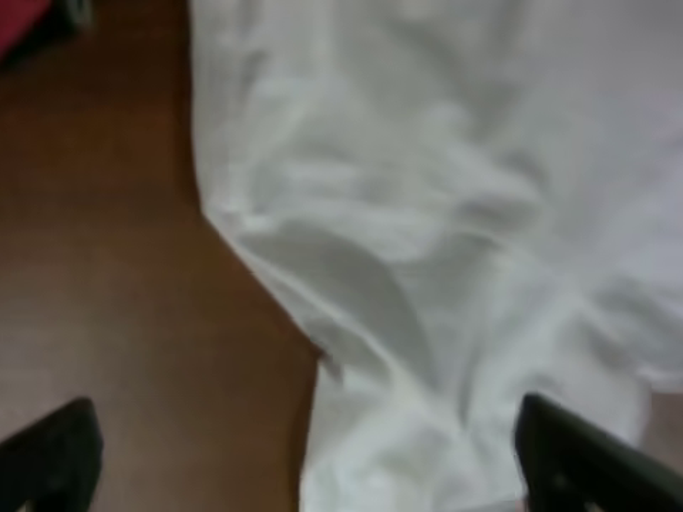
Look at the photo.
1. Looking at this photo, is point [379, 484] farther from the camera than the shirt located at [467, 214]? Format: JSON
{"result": true}
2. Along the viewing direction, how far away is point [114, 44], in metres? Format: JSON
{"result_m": 0.160}
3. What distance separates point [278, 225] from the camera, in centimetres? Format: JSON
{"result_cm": 18.9}
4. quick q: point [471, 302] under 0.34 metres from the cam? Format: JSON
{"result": true}
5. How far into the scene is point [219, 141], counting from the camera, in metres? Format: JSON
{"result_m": 0.175}
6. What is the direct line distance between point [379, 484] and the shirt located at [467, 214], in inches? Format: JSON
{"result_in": 5.7}
